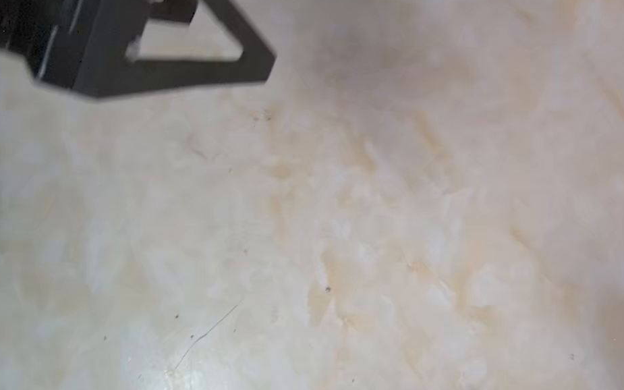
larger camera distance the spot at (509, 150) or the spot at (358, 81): The spot at (358, 81).
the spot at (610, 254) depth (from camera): 272 millimetres.
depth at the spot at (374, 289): 307 millimetres.
